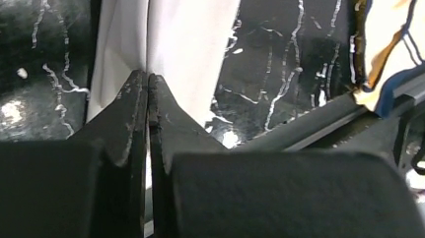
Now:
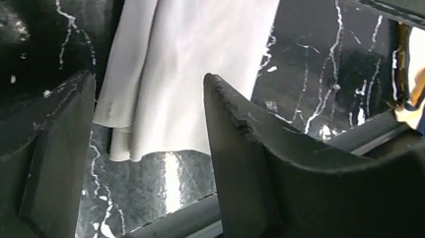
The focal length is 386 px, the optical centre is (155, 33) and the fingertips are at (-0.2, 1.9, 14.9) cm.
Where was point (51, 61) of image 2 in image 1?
[25, 40]
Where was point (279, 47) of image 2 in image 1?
[244, 30]
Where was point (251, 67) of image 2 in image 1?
[218, 48]
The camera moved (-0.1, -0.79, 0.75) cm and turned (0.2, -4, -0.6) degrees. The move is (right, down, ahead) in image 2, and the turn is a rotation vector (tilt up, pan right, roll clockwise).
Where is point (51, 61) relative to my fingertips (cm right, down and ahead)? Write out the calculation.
Same point in image 1: (25, 40)
Lens distortion: small
Without the rotation = (25, 40) rotated by (-0.2, 4, 0.6) degrees = (54, 40)
Shift in y = 40 - 61 = -21 px
Pixels from centre = 40 - 33 = 7 px
Depth = (focal length * move down - pixels from centre * move ahead) / shift = (386 * (-0.79) - 7 * 0.75) / (-21) = (-304.94 - 5.25) / (-21) = -310.19 / (-21) = 14.8 cm
Right of the camera = (x - centre x) * depth / focal length = (51 - 155) * 14.8 / 386 = -4.0 cm
Down from the camera = (y - centre y) * depth / focal length = (61 - 33) * 14.8 / 386 = 1.1 cm
From the fingertips = (right, down, depth) - fingertips = (-4.0, 1.1, 14.8) - (-0.2, 1.9, 14.9) = (-3.8, -0.8, -0.1) cm
Between the fingers? maybe
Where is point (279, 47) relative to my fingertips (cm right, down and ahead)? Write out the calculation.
Same point in image 1: (244, 30)
Lens distortion: small
Without the rotation = (244, 30) rotated by (-0.2, 4, 0.6) degrees = (273, 32)
Shift in y = 32 - 47 = -15 px
Pixels from centre = 32 - 33 = -1 px
Depth = (focal length * move down - pixels from centre * move ahead) / shift = (386 * (-0.79) - (-1) * 0.75) / (-15) = (-304.94 - (-0.75)) / (-15) = -304.19 / (-15) = 20.3 cm
Right of the camera = (x - centre x) * depth / focal length = (279 - 155) * 20.3 / 386 = 6.5 cm
Down from the camera = (y - centre y) * depth / focal length = (47 - 33) * 20.3 / 386 = 0.7 cm
From the fingertips = (right, down, depth) - fingertips = (6.5, 0.7, 20.3) - (-0.2, 1.9, 14.9) = (6.7, -1.2, 5.4) cm
Between the fingers? no
